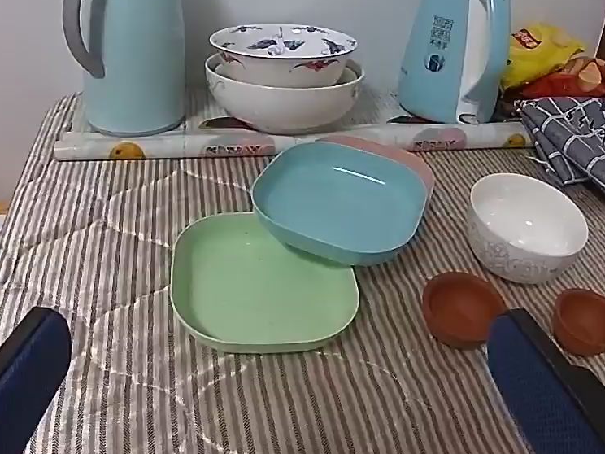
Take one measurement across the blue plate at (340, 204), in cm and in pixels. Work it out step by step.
Physical size ≈ 14.5 cm
Edge pixels: (260, 175), (417, 227)
Apparent size = sqrt((417 - 260)^2 + (227 - 175)^2) = 165 px
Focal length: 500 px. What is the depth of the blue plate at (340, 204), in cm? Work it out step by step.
Depth = focal length * physical size / apparent size = 500 * 14.5 / 165 = 43.9 cm
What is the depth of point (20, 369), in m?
0.081
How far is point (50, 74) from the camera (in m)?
0.644
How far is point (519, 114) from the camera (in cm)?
63.7
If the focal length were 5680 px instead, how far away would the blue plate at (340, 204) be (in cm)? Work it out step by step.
Depth = focal length * physical size / apparent size = 5680 * 14.5 / 165 = 499.2 cm
